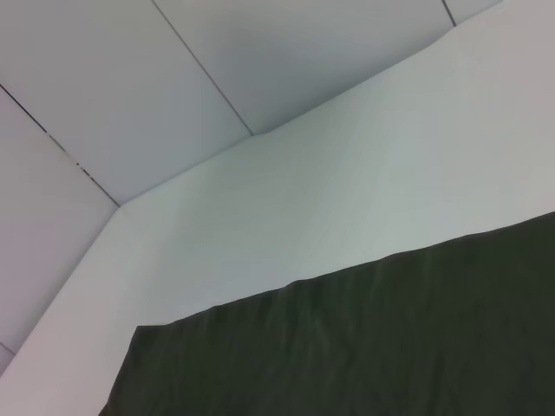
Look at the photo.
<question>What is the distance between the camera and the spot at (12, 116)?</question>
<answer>around 41.7 in</answer>
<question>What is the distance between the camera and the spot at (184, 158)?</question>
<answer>around 42.4 in</answer>
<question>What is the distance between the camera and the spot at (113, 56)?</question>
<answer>around 37.7 in</answer>
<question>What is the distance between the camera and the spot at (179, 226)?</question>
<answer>around 35.0 in</answer>
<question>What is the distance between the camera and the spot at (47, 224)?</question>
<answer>around 41.9 in</answer>
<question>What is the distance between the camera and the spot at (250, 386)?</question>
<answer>around 18.8 in</answer>
